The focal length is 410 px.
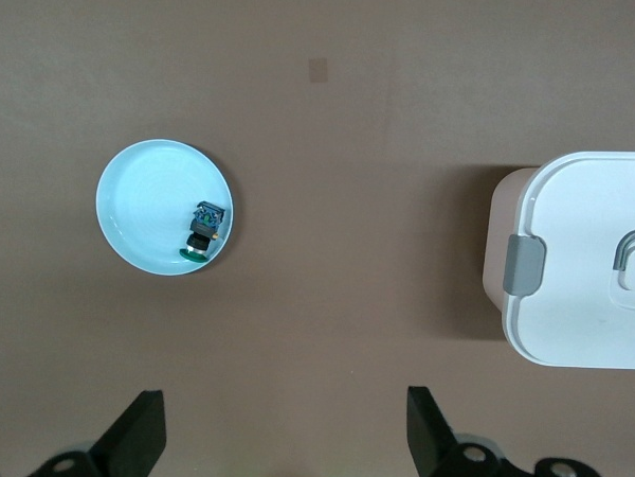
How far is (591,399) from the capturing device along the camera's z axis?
637mm

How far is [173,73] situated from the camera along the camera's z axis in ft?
1.75

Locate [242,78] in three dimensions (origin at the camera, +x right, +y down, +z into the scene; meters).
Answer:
(-0.098, -0.208, 0.534)

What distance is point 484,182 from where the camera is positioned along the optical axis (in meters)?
0.56

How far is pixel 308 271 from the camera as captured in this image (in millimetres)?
591

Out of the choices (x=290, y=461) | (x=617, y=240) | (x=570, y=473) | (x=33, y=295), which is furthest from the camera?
(x=290, y=461)

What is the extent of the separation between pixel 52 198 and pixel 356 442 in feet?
1.91

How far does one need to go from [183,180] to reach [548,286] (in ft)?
1.53

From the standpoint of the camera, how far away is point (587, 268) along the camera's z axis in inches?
17.16

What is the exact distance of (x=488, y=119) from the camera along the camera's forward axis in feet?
1.79

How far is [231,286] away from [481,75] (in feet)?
1.46

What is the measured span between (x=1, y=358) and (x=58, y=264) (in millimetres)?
185

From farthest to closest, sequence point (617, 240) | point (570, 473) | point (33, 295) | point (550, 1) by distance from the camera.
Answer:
1. point (33, 295)
2. point (550, 1)
3. point (617, 240)
4. point (570, 473)

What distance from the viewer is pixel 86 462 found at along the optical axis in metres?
0.10

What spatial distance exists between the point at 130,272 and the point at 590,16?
704mm

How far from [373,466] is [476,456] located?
645 mm

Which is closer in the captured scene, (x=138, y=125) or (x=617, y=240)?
(x=617, y=240)

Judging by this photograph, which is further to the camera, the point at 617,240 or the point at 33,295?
the point at 33,295

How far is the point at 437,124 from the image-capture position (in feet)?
1.80

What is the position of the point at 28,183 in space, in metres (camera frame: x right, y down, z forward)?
(-0.403, -0.076, 0.563)

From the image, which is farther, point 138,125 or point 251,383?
point 251,383

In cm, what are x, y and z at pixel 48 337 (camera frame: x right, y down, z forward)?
(-40.7, 15.0, 61.1)

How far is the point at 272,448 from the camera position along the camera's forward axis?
25.72 inches
